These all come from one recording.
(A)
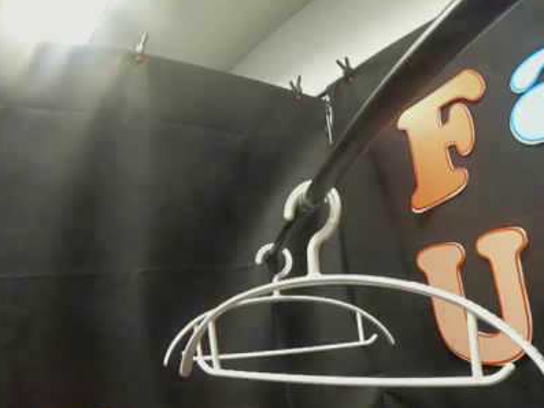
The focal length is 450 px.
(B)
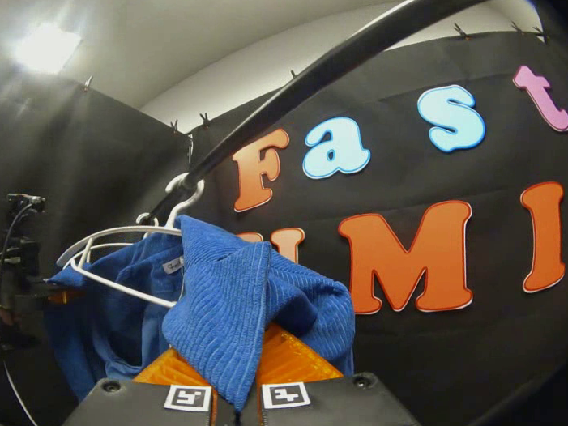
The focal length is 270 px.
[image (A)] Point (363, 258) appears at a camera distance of 1180mm.
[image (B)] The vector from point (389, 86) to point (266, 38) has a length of 1757mm.
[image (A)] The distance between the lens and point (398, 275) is 1047mm.
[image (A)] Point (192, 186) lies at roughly 1166mm from the camera.
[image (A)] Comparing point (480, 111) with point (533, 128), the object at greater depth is point (480, 111).
